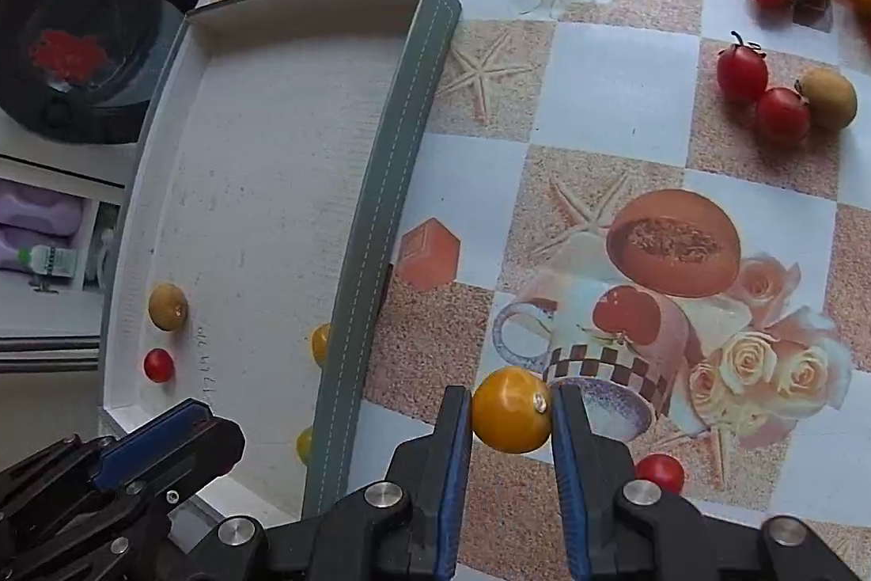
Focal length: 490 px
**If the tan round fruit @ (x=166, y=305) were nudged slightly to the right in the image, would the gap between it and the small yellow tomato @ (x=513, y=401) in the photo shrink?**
yes

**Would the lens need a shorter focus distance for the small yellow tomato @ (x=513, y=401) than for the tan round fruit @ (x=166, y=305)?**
yes

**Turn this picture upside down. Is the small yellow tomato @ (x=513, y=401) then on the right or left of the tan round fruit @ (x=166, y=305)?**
left

